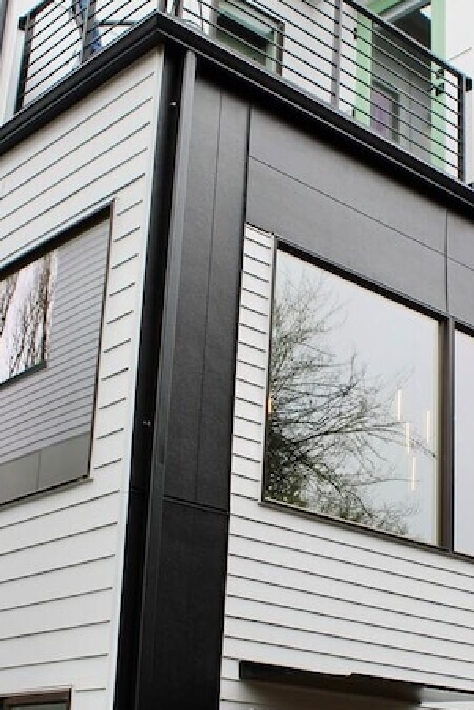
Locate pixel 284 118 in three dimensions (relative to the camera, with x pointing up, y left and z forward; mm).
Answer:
(1375, -283, 7223)

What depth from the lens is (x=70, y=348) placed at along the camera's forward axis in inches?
269

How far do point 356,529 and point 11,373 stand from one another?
2278mm

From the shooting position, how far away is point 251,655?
20.0 ft

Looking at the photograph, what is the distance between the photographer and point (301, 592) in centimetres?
648

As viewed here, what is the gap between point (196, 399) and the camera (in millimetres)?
6216

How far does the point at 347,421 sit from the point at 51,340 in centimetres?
180

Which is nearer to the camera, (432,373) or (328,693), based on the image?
(328,693)

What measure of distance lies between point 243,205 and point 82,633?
99.6 inches

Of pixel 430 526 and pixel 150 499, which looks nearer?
pixel 150 499

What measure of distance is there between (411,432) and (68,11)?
356cm

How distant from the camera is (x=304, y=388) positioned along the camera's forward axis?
698cm

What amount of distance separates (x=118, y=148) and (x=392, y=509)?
104 inches

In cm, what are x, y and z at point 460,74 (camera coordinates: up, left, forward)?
(198, -159, 867)

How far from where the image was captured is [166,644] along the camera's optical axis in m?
5.71

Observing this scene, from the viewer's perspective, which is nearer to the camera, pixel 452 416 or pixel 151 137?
pixel 151 137

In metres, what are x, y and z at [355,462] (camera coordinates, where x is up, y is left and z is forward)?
(-0.64, -0.71, 7.17)

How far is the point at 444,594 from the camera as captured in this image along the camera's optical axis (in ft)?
24.0

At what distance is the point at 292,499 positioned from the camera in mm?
6662

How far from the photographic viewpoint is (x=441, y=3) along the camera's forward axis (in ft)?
31.1

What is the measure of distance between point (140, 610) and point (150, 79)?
2863mm
